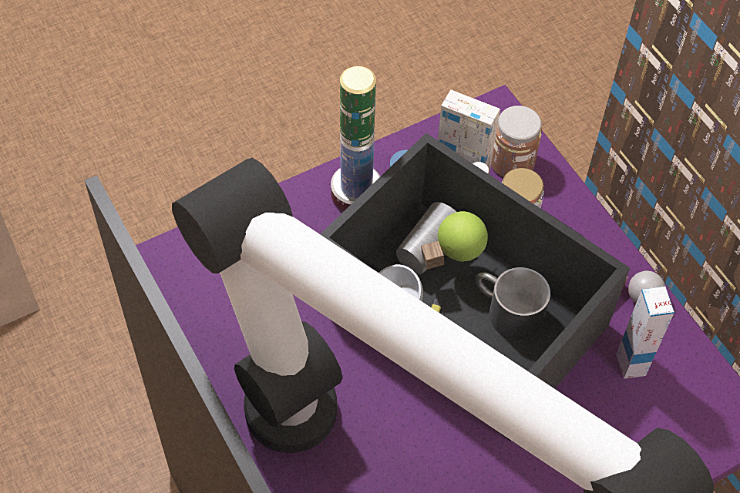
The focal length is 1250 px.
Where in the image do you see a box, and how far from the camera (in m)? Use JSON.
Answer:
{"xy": [469, 127], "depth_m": 1.968}

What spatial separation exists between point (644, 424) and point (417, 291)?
1.300ft

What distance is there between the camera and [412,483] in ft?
5.918

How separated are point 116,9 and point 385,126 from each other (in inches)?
34.07

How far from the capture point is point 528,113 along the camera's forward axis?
2.038 m

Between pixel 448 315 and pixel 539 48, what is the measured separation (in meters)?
1.702

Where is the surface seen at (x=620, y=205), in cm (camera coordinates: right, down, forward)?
(52.7, -8.7, 261.5)

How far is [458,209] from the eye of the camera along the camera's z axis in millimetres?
2000

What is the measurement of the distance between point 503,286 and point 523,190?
0.153 m

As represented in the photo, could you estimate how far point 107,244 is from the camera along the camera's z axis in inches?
75.95

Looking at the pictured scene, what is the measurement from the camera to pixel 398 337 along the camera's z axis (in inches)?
59.03

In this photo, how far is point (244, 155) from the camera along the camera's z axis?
10.690 ft

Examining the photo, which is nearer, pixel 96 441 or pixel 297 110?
pixel 96 441

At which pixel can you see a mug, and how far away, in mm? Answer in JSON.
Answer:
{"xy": [516, 301], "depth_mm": 1966}

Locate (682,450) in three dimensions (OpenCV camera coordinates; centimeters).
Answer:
(36.8, 24.0, 146.8)

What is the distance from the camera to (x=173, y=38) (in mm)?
3474

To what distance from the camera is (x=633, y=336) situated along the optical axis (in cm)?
182.9

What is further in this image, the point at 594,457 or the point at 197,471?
the point at 197,471
